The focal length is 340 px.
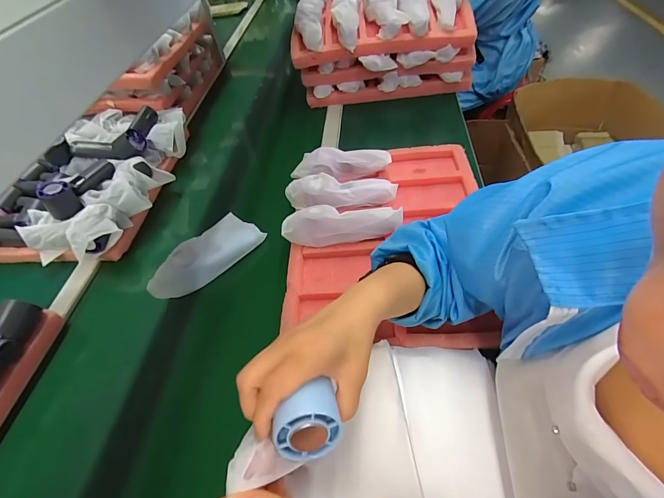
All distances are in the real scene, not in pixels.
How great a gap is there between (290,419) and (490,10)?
1387 millimetres

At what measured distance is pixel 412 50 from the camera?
81.5 centimetres

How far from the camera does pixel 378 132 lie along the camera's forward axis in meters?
1.024

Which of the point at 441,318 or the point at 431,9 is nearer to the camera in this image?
the point at 441,318

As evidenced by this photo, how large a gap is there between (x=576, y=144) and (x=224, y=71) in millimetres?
1422

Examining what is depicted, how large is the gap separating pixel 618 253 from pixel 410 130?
0.880 metres

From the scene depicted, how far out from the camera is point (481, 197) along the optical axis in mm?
346

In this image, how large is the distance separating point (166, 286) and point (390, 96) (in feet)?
2.415

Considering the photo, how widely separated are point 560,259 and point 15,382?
2.337ft

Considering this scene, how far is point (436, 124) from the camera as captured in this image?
3.268 ft

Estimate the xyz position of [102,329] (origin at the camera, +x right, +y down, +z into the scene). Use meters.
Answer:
(-0.425, 0.149, 0.633)

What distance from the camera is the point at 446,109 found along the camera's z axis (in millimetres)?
957

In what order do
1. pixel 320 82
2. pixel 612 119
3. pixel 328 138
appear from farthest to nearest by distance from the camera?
pixel 612 119, pixel 328 138, pixel 320 82

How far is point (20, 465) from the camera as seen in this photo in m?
0.505

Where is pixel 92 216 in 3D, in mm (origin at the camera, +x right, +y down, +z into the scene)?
(-451, -62, 642)

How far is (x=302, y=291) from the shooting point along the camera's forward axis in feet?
1.734

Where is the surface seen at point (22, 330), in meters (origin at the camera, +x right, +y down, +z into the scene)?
(-0.478, 0.126, 0.527)

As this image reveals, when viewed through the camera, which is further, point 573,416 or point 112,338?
point 112,338

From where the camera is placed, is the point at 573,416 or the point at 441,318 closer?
the point at 573,416

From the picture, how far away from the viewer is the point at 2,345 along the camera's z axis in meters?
0.499

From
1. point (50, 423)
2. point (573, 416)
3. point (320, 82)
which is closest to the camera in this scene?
point (573, 416)

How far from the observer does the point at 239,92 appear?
4.279 feet

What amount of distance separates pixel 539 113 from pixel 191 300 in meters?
1.431
